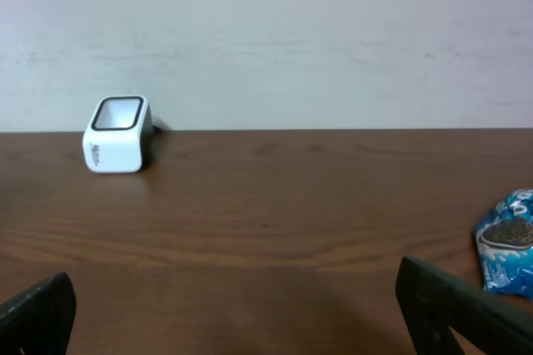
Measured from the fingertips, the blue cookie packet is 324 mm away.
